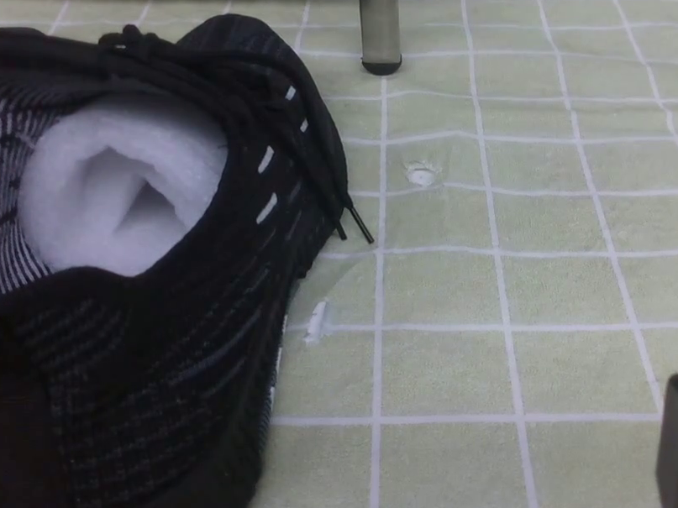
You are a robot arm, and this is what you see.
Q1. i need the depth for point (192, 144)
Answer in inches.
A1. 10.0 in

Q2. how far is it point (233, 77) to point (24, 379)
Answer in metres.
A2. 0.144 m

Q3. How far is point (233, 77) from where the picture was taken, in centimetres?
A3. 28.9 cm

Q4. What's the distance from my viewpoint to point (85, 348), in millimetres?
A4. 185 mm

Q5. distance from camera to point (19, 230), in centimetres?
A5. 27.7 cm

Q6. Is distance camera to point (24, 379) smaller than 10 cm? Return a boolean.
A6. false

